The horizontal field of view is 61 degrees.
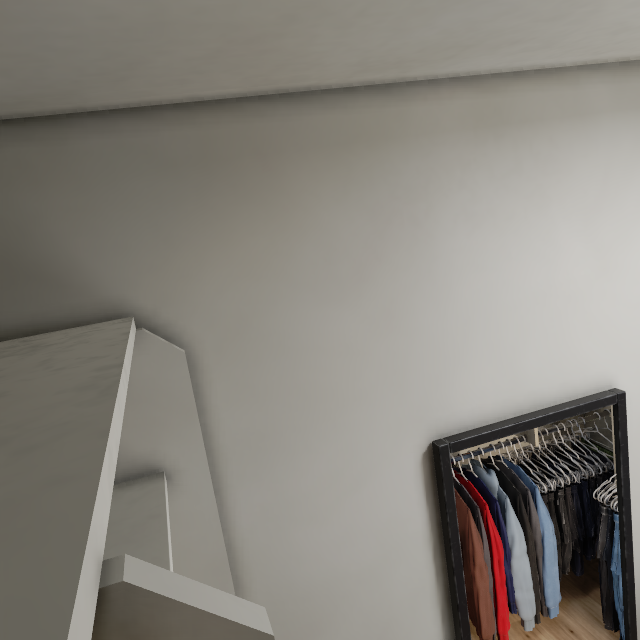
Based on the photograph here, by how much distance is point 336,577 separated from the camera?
0.981m

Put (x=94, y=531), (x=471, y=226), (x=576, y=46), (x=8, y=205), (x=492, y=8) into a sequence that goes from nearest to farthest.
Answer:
1. (x=94, y=531)
2. (x=492, y=8)
3. (x=8, y=205)
4. (x=576, y=46)
5. (x=471, y=226)

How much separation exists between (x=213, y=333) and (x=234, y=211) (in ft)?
0.628

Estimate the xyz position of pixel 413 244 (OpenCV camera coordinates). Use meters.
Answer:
(0.160, -0.129, 0.934)

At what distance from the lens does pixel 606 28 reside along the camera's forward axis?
751 millimetres

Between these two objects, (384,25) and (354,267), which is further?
(354,267)

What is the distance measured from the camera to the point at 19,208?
75.2 centimetres

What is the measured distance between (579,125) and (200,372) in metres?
0.805

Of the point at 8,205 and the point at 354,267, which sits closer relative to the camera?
the point at 8,205

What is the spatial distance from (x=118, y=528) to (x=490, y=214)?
30.22 inches

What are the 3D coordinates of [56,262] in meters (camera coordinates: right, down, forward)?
(-0.373, -0.081, 0.775)

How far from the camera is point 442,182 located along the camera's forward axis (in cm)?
93.4

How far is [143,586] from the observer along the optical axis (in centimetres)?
21.4

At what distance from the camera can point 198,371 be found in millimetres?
856

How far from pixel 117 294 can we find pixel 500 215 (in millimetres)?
660

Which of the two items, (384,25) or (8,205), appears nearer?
(384,25)

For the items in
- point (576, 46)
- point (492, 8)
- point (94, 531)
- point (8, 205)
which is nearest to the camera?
point (94, 531)

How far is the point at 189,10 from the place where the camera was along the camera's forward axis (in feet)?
1.537

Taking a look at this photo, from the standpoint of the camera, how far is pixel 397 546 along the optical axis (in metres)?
1.010

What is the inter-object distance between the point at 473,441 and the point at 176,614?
33.47 inches

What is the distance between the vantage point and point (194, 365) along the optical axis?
85.3cm

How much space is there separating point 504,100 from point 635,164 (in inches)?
12.34

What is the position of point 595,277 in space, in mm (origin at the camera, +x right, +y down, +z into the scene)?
(533, -82, 1058)
